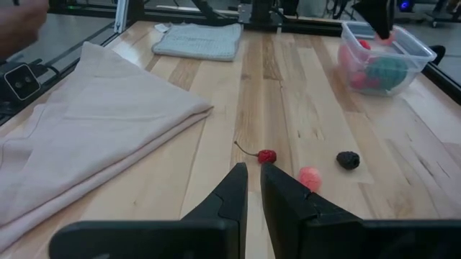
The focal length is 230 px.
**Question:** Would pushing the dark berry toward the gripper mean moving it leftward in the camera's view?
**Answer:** yes

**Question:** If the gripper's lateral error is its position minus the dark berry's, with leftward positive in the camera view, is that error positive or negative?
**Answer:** positive

